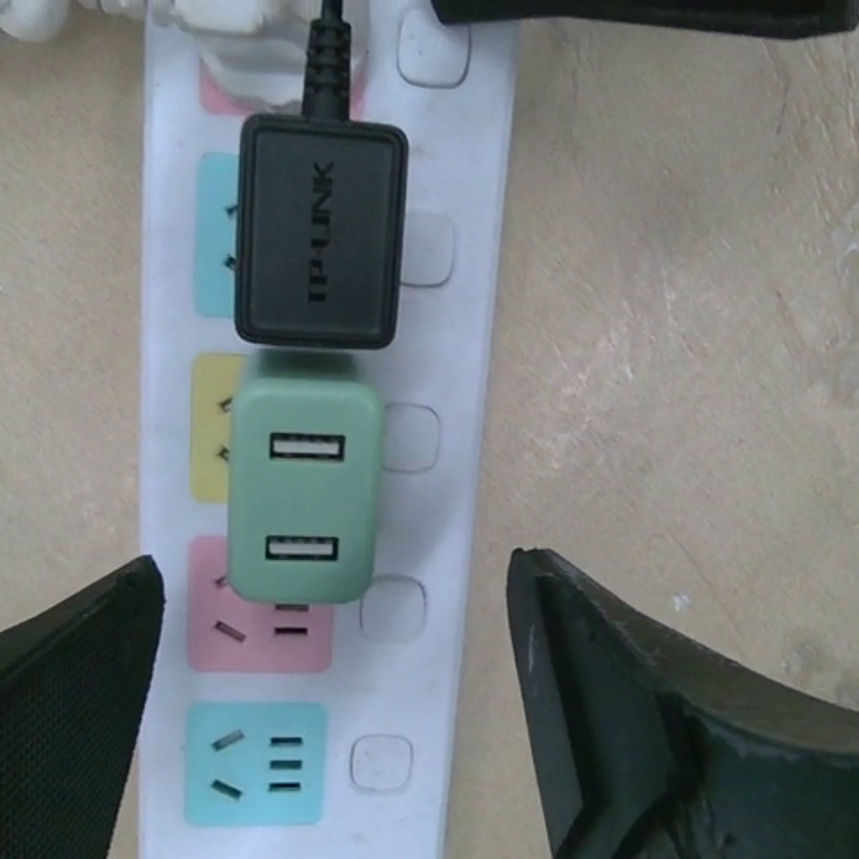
To approach the black TP-LINK adapter plug from the side away from the white power strip, do I come in from the left or right, in the camera view? Format: JSON
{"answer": "left"}
Making a collage where they overlap and the real depth order is kept, which of the white power strip or the black TP-LINK adapter plug goes behind? Format: JSON
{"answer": "the white power strip"}
In a photo editor, should I drag the white power strip left or right to bring it horizontally closer to the black TP-LINK adapter plug? Format: JSON
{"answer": "left"}
